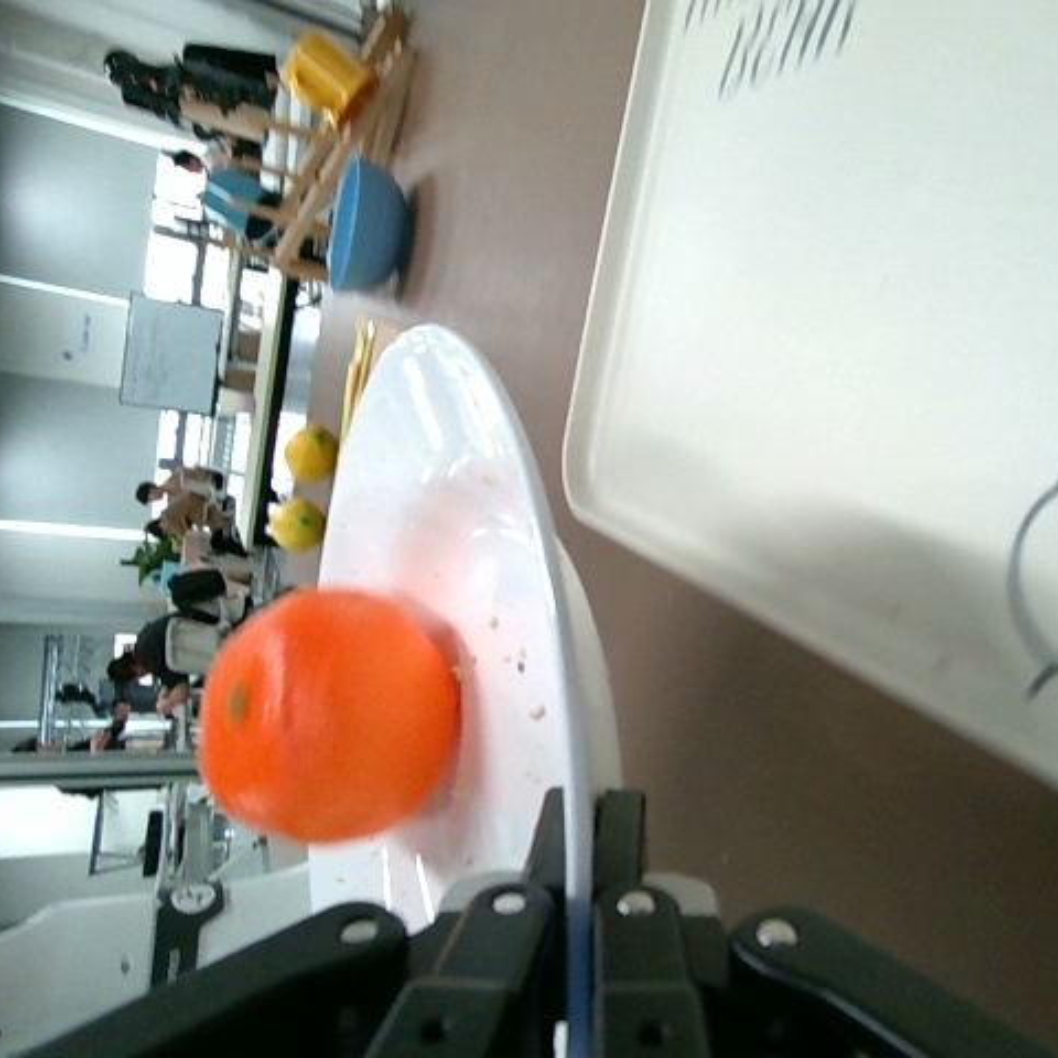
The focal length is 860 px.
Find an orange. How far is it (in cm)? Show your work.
Pixel: (329, 732)
Edges: (203, 715), (457, 715)
Size in pixels = 457 − 203 = 254 px
Actual size ≈ 7.1 cm
Distance = focal length × actual size / size in pixels = 860 × 7.1 / 254 = 24.0 cm
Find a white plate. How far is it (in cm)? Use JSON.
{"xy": [437, 523], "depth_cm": 24.7}
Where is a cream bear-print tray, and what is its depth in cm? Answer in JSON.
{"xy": [966, 375], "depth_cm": 21.3}
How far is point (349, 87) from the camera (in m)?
0.888
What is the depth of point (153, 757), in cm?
141.2
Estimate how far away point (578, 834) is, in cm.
12.8
